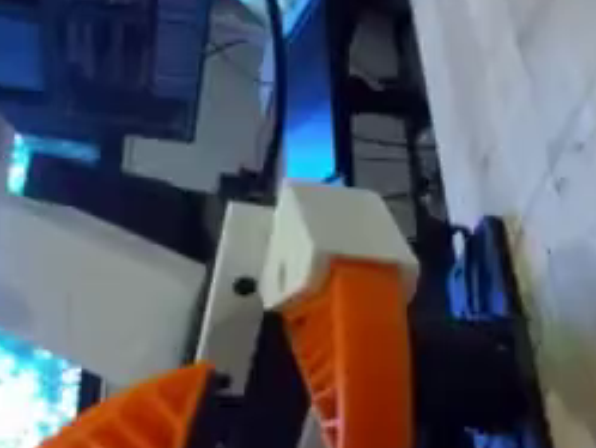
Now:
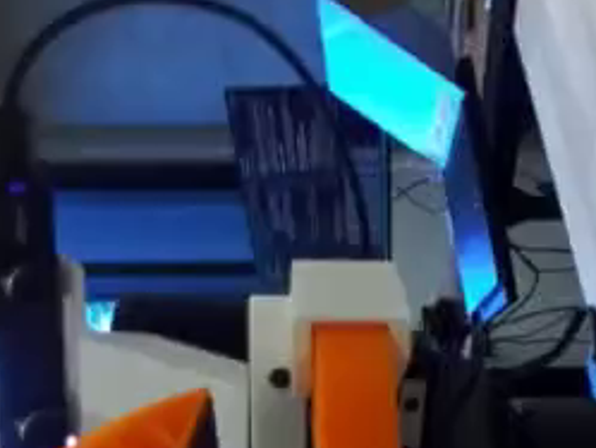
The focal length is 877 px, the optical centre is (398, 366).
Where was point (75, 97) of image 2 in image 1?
out of view
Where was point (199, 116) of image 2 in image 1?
out of view
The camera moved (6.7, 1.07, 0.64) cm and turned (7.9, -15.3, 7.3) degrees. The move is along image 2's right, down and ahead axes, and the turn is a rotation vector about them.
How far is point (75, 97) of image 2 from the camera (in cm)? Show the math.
Same point in image 1: out of view, so can't triangulate
Depth ≈ 283.0 cm
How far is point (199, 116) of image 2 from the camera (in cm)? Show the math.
Same point in image 1: out of view, so can't triangulate
Depth ≈ 290.3 cm
